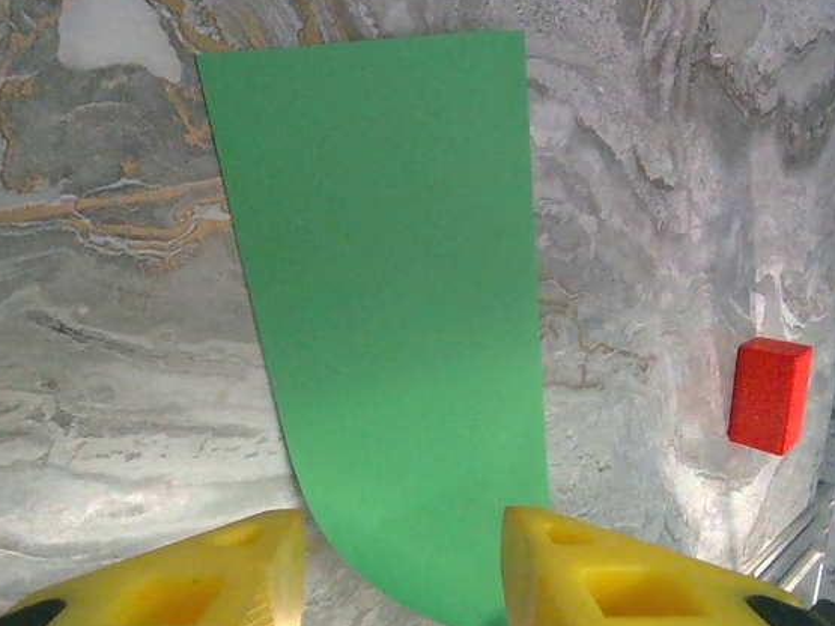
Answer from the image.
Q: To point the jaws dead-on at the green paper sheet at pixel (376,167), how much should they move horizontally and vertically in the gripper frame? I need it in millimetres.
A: Left by 6 millimetres, up by 42 millimetres.
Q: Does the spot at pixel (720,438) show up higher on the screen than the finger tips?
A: Yes.
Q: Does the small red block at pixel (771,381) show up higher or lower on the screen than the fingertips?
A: Higher.
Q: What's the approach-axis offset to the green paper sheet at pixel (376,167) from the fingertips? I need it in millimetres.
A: 81 millimetres.
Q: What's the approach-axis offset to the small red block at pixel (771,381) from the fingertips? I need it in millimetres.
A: 216 millimetres.
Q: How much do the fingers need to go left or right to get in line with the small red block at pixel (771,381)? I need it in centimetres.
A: Right by 21.0 centimetres.
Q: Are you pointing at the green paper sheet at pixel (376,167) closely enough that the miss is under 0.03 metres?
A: No.
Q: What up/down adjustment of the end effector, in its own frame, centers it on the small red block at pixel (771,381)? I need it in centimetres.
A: Down by 10.3 centimetres.
